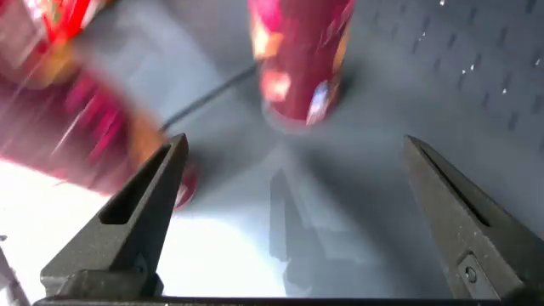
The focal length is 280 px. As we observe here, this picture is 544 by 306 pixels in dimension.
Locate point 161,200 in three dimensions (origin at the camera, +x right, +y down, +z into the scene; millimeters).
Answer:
(-37, 15, 96)

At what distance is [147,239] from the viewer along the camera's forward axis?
8.5 cm

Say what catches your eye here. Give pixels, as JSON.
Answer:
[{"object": "blurred maroon can", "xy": [297, 59]}]

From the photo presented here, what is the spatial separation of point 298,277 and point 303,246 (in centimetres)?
2.1

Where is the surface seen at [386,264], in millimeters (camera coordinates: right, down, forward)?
(79, 75, 193)

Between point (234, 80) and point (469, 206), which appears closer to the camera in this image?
point (469, 206)

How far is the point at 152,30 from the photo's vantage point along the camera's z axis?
30.2 cm

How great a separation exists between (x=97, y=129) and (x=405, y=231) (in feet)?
0.669

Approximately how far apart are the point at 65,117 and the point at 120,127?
1.14 inches

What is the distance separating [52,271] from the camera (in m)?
0.066

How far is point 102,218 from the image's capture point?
3.17 inches

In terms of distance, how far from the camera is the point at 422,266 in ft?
0.627

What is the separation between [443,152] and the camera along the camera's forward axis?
8.70 inches

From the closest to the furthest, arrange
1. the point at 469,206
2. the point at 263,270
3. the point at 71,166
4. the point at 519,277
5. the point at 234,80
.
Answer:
the point at 519,277 → the point at 469,206 → the point at 71,166 → the point at 263,270 → the point at 234,80

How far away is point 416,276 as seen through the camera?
189 millimetres

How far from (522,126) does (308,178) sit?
0.569 ft

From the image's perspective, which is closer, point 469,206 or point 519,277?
point 519,277

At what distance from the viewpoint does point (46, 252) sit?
24.3cm
